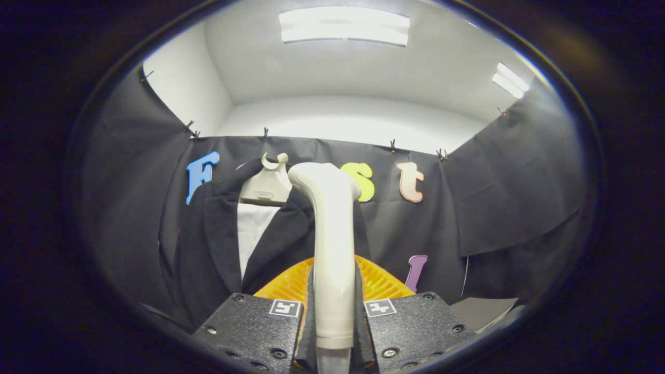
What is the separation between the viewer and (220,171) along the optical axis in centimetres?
82.1

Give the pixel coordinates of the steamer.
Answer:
(332,244)

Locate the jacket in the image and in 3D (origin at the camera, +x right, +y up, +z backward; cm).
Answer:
(208, 249), at (-23.9, -13.6, -23.0)

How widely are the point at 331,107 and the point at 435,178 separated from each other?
3.727 ft

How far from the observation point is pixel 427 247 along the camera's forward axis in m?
0.75

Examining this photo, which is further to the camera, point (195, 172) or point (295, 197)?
point (195, 172)

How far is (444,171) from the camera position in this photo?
941mm

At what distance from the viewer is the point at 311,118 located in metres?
1.34

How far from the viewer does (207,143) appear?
89.6 cm

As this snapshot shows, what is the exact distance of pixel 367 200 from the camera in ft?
2.72

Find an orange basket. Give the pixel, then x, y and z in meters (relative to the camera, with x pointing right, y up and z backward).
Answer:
[379,280], at (0.029, -0.067, -0.086)

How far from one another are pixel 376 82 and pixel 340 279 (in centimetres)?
184.8

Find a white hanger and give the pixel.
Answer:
(267,184)

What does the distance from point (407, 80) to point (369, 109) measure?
607 millimetres

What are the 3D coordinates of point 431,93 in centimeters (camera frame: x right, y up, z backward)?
(104.5, 116.0, -127.3)

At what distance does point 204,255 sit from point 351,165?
2.746ft

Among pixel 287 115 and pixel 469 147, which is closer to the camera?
pixel 469 147

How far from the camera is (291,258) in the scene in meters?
0.25

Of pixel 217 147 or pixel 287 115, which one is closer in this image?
pixel 217 147

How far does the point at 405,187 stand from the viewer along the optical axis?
0.87 meters

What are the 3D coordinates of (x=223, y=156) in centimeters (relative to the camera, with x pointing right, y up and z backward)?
(-68.6, 22.0, -87.8)
